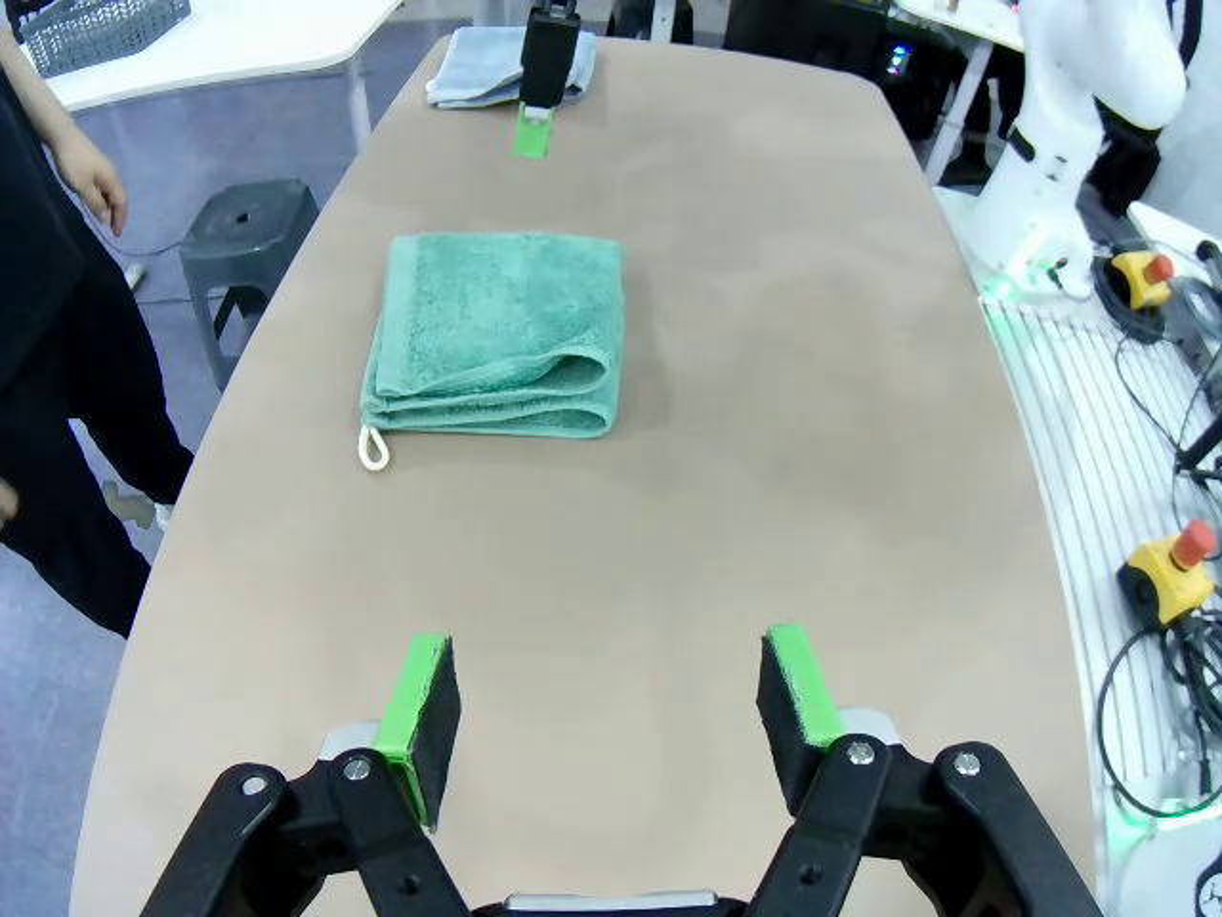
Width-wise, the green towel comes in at 17cm.
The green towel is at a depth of 46cm.
